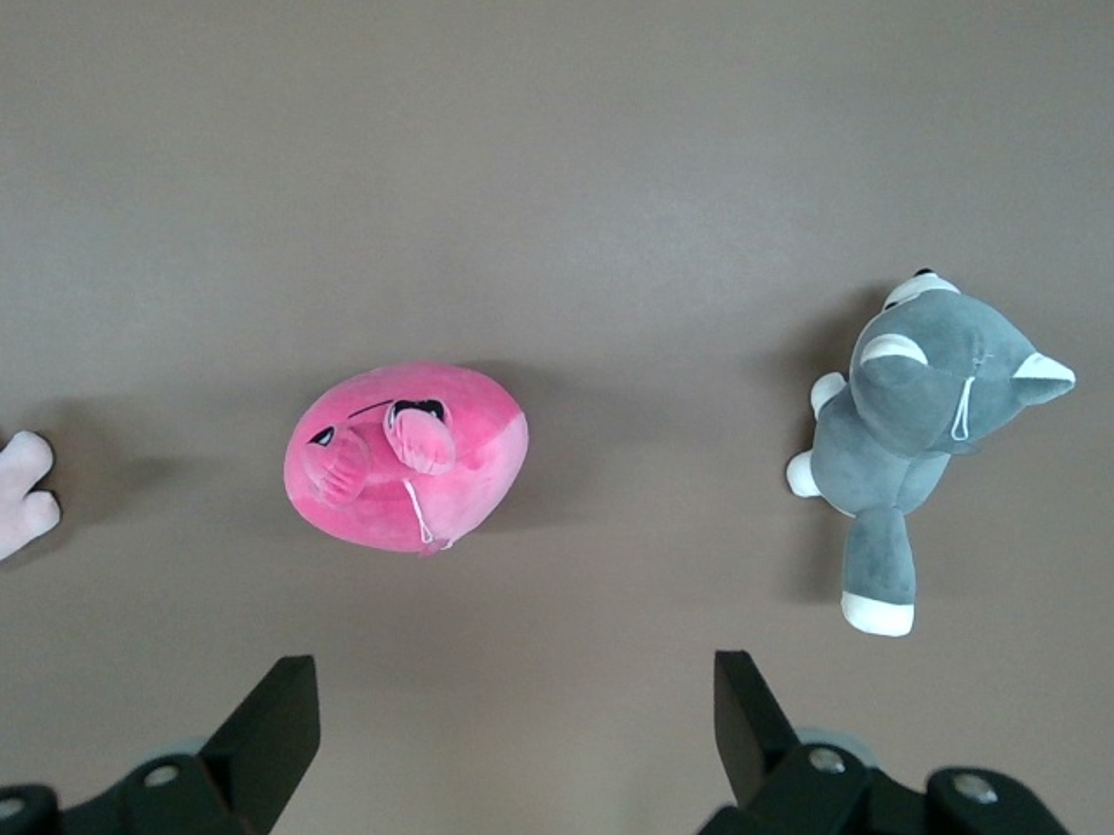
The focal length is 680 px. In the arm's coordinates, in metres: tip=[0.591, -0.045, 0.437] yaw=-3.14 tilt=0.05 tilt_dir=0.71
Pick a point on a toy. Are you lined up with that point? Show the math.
Toy: pixel (404, 456)
Where the gripper would land: (564, 412)
Offset right in the image ≈ -0.094 m
Offset up in the image ≈ -0.001 m
Image right, in the arm's axes = (cos(yaw), sin(yaw)) = (cos(-3.14), sin(-3.14)) = (-1.000, -0.002)
Image up, in the arm's axes = (-sin(yaw), cos(yaw)) = (0.002, -1.000)
Move = offset right × image right + offset up × image up = -0.094 × (-1.000, -0.002) + (-0.001) × (0.002, -1.000) = (0.094, 0.001) m
Goal = tip + move = (0.591, -0.045) + (0.094, 0.001) = (0.685, -0.044) m
Length of the move = √(0.094² + 0.001²) = 0.094 m
Lined up (within 0.02 m)? 0.094 ≥ 0.02, so no
